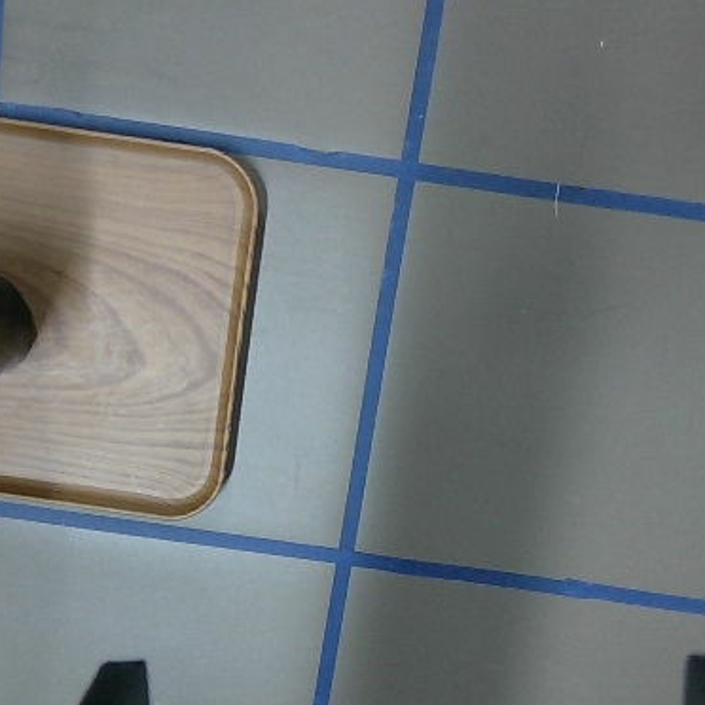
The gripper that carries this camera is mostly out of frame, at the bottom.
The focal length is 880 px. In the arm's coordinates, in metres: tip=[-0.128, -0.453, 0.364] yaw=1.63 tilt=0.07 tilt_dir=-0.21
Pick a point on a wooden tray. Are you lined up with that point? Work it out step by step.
Wooden tray: pixel (124, 237)
Spot straight below the gripper: (375, 351)
Gap right in the picture ≈ -0.146 m
Gap up in the picture ≈ 0.069 m
Picture right, in the arm's axes = (cos(yaw), sin(yaw)) = (cos(1.63), sin(1.63)) = (-0.059, 0.998)
Picture up, in the arm's axes = (-sin(yaw), cos(yaw)) = (-0.998, -0.059)
Move = gap right × picture right + gap up × picture up = -0.146 × (-0.059, 0.998) + 0.069 × (-0.998, -0.059) = (-0.060, -0.150) m
Goal = tip + move = (-0.128, -0.453) + (-0.060, -0.150) = (-0.188, -0.603) m
Distance to move = √((-0.060)² + (-0.150)²) = 0.162 m
Lined up (within 0.02 m)? 0.162 ≥ 0.02, so no
